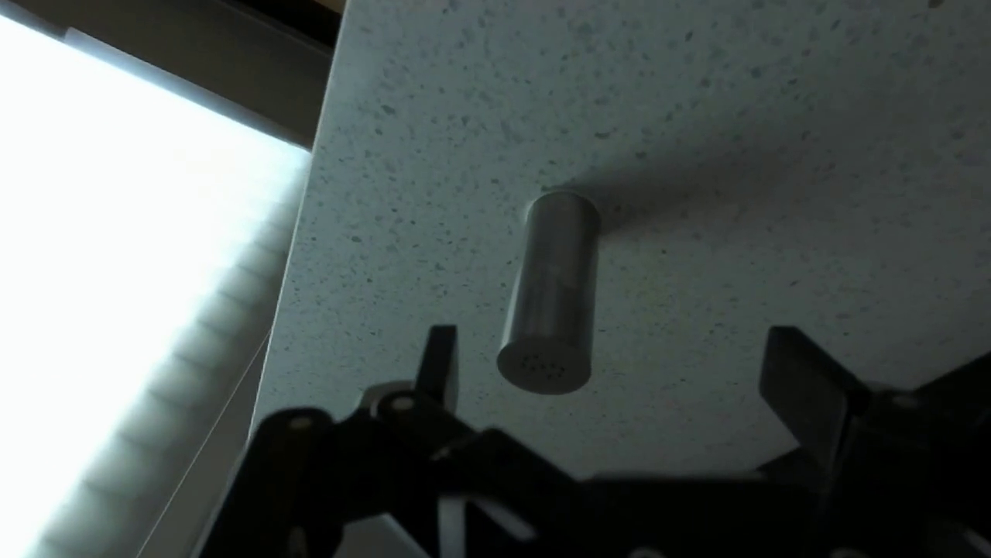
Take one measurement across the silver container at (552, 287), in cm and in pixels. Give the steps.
True size ≈ 2.9 cm
Edges: (514, 290), (595, 295)
Apparent size = √((595 - 514)² + (295 - 290)²) = 81 px
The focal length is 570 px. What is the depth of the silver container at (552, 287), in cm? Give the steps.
Depth = focal length · true size / apparent size = 570 · 2.9 / 81 = 20.4 cm
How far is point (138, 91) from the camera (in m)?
0.865
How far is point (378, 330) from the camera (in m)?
0.324
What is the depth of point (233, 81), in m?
1.017
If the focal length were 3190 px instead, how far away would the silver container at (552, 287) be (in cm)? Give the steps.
Depth = focal length · true size / apparent size = 3190 · 2.9 / 81 = 114.2 cm
